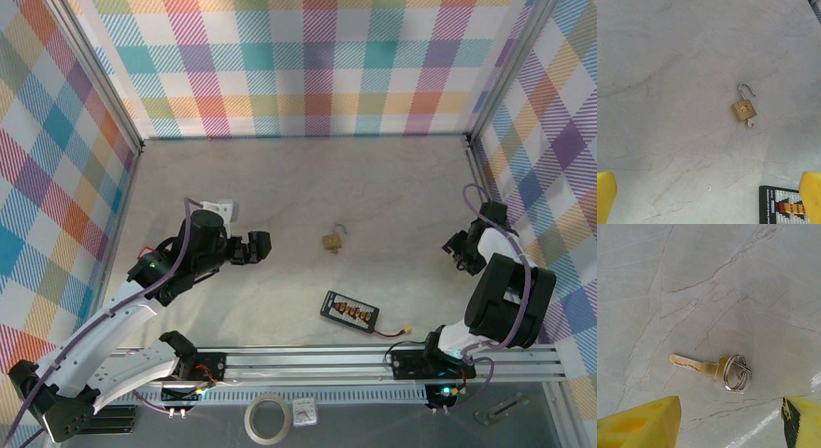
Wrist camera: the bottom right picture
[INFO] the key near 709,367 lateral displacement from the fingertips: Left: 13 mm
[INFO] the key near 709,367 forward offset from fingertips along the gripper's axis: 27 mm
